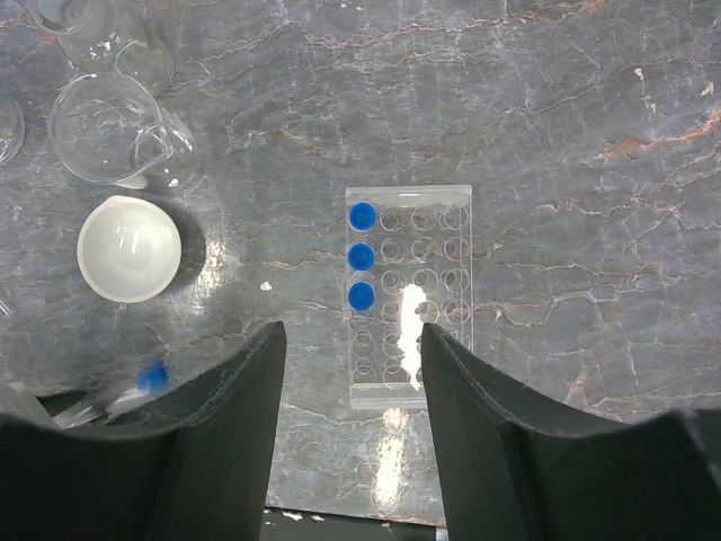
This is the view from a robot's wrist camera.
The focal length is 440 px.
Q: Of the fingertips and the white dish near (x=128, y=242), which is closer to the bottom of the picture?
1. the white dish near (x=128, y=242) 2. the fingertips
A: 2. the fingertips
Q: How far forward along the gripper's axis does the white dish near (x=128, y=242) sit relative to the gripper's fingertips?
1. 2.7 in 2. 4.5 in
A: 2. 4.5 in
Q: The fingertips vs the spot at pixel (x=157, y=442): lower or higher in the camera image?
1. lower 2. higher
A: 2. higher
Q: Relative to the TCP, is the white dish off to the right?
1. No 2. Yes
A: 1. No
